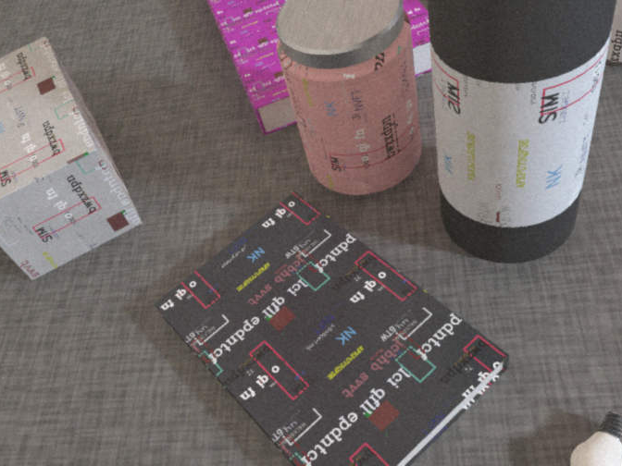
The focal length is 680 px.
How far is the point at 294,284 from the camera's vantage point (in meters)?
0.454

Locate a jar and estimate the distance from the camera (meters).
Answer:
(352, 90), 0.425 meters

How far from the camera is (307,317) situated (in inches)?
17.19

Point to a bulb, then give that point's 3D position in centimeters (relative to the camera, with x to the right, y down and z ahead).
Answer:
[604, 443], at (14.9, 10.7, 35.7)

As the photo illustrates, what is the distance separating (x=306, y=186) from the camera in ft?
1.733

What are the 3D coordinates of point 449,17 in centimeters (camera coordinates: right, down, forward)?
(6.4, -10.1, 32.4)

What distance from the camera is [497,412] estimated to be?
39.8 centimetres

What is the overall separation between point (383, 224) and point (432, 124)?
0.335ft

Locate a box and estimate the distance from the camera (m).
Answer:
(35, 160), 0.475 m

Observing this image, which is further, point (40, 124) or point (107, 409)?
point (40, 124)

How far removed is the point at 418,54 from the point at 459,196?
185 millimetres

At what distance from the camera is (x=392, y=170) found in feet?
1.613

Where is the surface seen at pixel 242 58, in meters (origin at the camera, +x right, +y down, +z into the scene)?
(-0.059, -0.150, 0.588)

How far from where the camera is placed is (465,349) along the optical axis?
1.327ft

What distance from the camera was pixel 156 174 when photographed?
568 mm

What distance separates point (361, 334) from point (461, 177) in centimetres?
11.2

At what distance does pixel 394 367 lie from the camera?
1.331ft

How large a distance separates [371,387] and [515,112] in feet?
0.566

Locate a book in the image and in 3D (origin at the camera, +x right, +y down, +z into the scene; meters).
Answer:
[329,342], at (0.012, 0.068, 0.423)

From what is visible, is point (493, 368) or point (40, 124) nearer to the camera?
point (493, 368)

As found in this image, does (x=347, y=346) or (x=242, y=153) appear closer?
(x=347, y=346)
